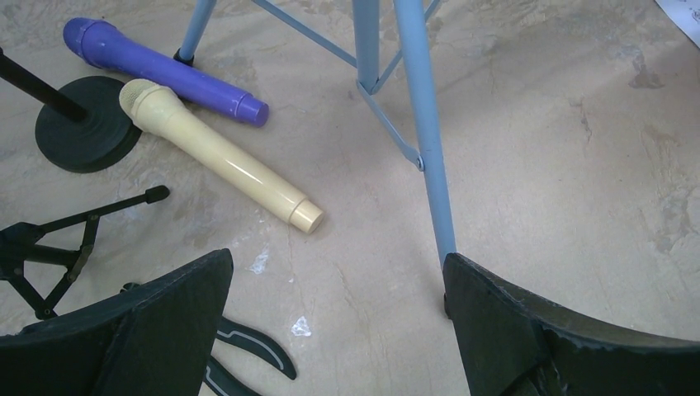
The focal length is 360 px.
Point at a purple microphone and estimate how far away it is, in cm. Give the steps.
Position in the image: (165, 69)
Opposite edges: (64, 26), (263, 124)
Apparent span = √((263 − 64)² + (124 − 26)²) = 222 px
Physical span ≈ 23.2 cm
Distance = focal length × physical span / apparent span = 360 × 23.2 / 222 = 37.6 cm
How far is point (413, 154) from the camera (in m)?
0.226
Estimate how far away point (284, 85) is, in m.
0.384
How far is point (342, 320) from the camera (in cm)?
31.1
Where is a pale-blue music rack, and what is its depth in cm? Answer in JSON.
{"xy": [421, 133], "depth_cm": 20.2}
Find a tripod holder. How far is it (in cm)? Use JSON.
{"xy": [51, 255], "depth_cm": 29.3}
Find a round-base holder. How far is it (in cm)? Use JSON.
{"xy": [83, 127], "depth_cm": 36.2}
